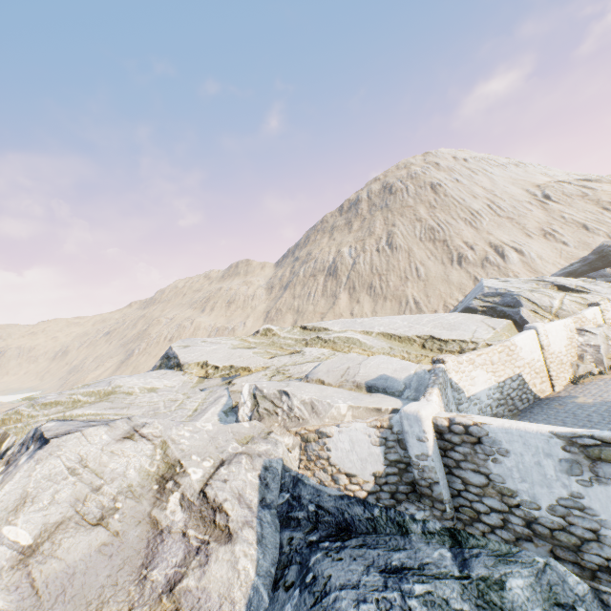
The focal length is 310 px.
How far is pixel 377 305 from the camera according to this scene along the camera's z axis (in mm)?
52969

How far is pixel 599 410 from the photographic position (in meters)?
11.7

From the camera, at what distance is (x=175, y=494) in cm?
596

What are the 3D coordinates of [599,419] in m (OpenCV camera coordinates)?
(10.59, 4.12, 11.02)

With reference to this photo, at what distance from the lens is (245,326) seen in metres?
70.3

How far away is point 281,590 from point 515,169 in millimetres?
96194

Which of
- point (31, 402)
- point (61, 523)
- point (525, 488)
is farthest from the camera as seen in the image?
point (31, 402)

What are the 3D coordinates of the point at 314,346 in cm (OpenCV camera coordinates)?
(53, 237, 1783)

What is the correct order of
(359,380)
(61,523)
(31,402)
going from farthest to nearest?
(31,402), (359,380), (61,523)

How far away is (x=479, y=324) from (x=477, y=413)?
27.8 feet

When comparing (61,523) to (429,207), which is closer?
(61,523)

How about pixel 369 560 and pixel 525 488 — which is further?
pixel 525 488

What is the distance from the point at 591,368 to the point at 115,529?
20.5 metres

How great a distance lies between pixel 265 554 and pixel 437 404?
561cm

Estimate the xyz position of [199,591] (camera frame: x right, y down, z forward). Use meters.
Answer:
(-1.66, 4.47, 4.77)

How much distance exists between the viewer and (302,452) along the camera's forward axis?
8391 millimetres

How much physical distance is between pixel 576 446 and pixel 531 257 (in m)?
52.3

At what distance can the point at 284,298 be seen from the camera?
7262 centimetres

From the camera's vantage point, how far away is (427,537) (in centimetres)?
514

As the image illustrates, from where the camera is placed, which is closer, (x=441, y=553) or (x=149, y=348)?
(x=441, y=553)

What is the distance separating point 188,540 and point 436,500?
512 cm

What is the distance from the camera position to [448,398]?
10.6m

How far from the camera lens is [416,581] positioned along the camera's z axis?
4.35 meters
